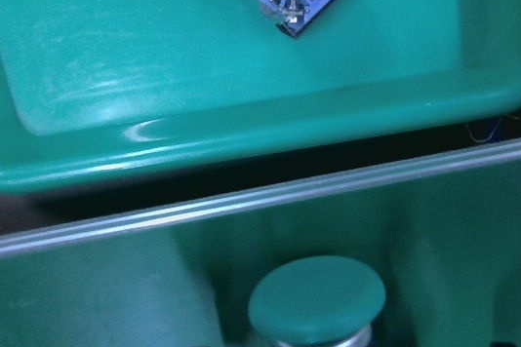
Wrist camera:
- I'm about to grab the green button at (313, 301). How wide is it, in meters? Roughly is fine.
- It's about 0.04 meters across.
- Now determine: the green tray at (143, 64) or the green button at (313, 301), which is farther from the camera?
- The green tray is farther.
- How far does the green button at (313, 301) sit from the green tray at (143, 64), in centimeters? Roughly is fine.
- Roughly 13 centimeters in a straight line.
